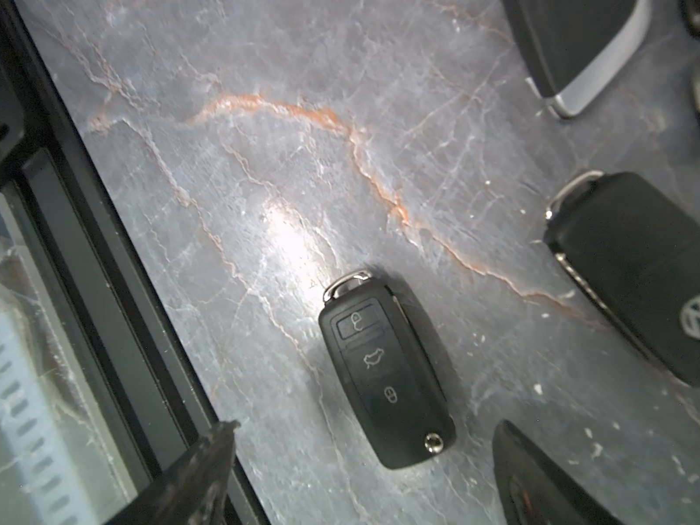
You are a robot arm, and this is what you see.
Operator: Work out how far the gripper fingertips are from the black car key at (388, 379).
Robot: 0.017 meters
